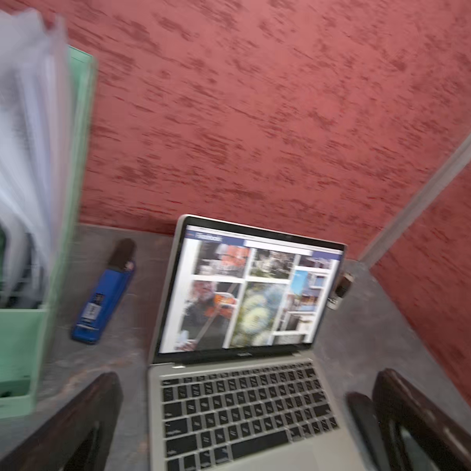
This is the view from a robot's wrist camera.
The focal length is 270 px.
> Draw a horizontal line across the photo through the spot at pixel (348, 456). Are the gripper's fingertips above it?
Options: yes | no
yes
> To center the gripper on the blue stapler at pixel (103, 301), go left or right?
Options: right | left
left
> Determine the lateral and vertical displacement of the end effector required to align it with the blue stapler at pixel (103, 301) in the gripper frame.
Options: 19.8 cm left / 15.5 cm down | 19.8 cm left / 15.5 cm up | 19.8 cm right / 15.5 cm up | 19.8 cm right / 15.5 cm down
19.8 cm left / 15.5 cm down
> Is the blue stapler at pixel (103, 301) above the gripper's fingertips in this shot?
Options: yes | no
yes
